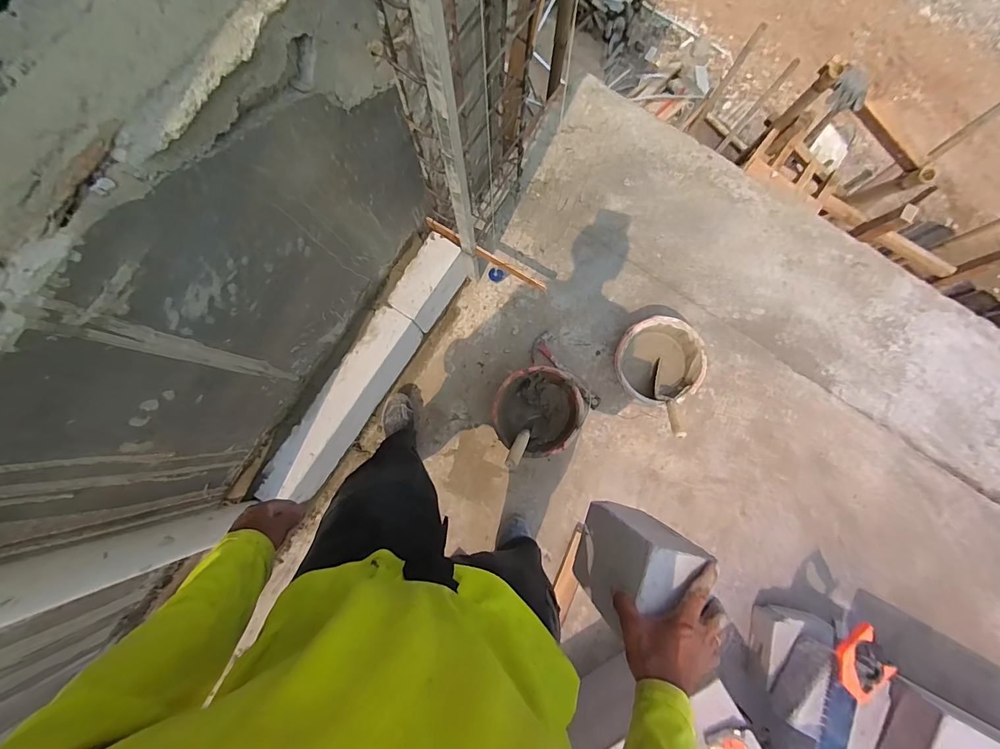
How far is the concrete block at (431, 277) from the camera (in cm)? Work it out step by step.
Opposite edges: (455, 245), (405, 316)
True span ≈ 26.3 cm
Span in the image = √((455 − 405)² + (316 − 245)²) = 87 px
Focal length ≈ 420 px
Depth = focal length × true span ÷ span in the image = 420 × 26.3 ÷ 87 = 127.0 cm
